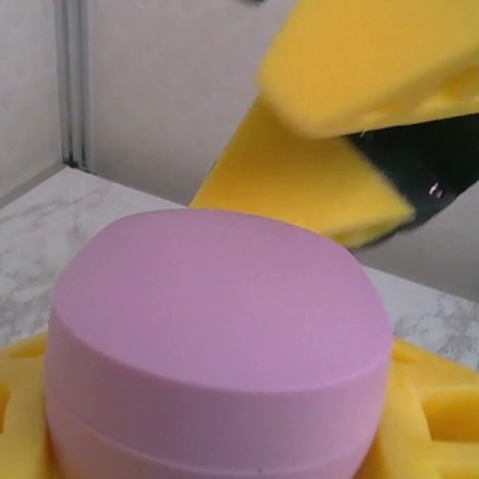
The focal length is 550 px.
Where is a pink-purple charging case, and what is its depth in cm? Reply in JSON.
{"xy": [220, 340], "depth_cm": 5.0}
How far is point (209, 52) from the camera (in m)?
0.74
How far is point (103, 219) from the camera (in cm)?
74.0
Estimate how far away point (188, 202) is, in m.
0.87
